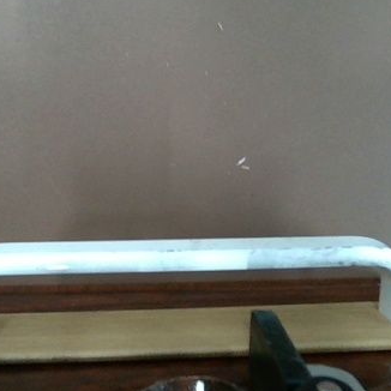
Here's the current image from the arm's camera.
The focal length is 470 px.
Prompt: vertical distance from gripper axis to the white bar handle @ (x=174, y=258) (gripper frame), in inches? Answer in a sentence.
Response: The white bar handle @ (x=174, y=258) is 1.1 inches up.

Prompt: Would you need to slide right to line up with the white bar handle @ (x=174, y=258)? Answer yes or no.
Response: Yes

